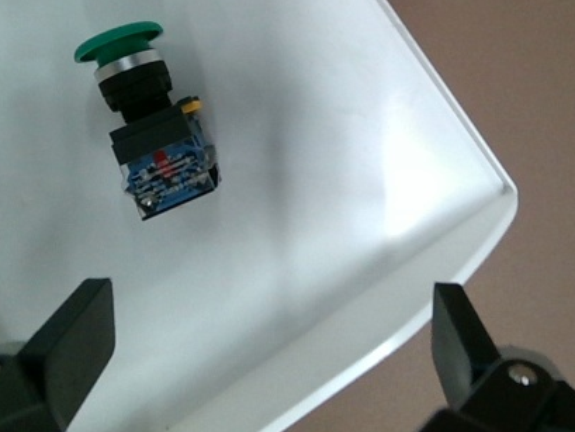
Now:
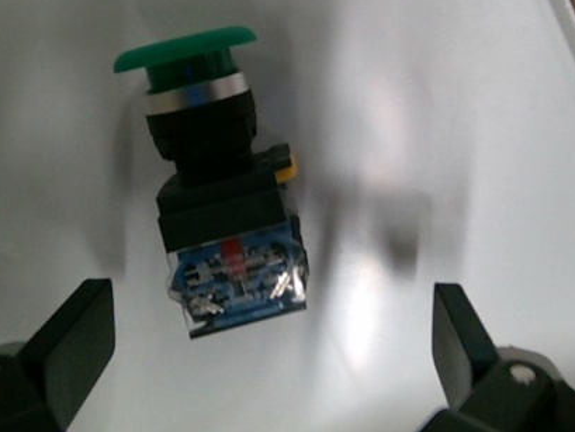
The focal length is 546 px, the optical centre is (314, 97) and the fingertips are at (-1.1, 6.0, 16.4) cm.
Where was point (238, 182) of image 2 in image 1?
[158, 115]
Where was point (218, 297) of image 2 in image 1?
[156, 191]
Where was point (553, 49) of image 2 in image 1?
[368, 8]
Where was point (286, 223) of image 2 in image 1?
[192, 136]
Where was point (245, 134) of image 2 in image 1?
[159, 84]
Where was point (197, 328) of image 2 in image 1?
[146, 213]
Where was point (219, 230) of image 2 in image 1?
[150, 146]
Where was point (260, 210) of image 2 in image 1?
[174, 130]
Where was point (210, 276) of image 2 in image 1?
[149, 177]
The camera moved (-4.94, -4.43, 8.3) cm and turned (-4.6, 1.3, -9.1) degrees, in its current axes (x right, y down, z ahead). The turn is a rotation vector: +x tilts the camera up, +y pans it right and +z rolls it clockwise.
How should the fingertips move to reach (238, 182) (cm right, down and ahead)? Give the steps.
In image 1: (158, 115)
Lens distortion: small
Corrected for the turn = (158, 115) rotated by (4.6, -1.3, 9.1) degrees = (147, 45)
Parallax in y = 45 - 182 = -137 px
Pixels from centre = 45 - 97 = -52 px
Depth = (focal length · move down - pixels from centre · move ahead) / parallax = (546 · (-4.43) - (-52) · 8.3) / (-137) = (-2418.78 - (-431.6)) / (-137) = -1987.18 / (-137) = 14.5 cm
Right of the camera = (x - centre x) · depth / focal length = (238 - 314) · 14.5 / 546 = -2.0 cm
Down from the camera = (y - centre y) · depth / focal length = (182 - 97) · 14.5 / 546 = 2.3 cm
Offset = (right, down, depth) - fingertips = (-2.0, 2.3, 14.5) - (-1.1, 6.0, 16.4) = (-0.9, -3.7, -1.9) cm
Between the fingers? no
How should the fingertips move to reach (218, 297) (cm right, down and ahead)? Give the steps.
In image 1: (156, 191)
Lens distortion: small
Corrected for the turn = (156, 191) rotated by (4.6, -1.3, 9.1) degrees = (135, 120)
Parallax in y = 120 - 297 = -177 px
Pixels from centre = 120 - 97 = 23 px
Depth = (focal length · move down - pixels from centre · move ahead) / parallax = (546 · (-4.43) - 23 · 8.3) / (-177) = (-2418.78 - 190.9) / (-177) = -2609.68 / (-177) = 14.7 cm
Right of the camera = (x - centre x) · depth / focal length = (218 - 314) · 14.7 / 546 = -2.6 cm
Down from the camera = (y - centre y) · depth / focal length = (297 - 97) · 14.7 / 546 = 5.4 cm
Offset = (right, down, depth) - fingertips = (-2.6, 5.4, 14.7) - (-1.1, 6.0, 16.4) = (-1.5, -0.6, -1.7) cm
Between the fingers? yes
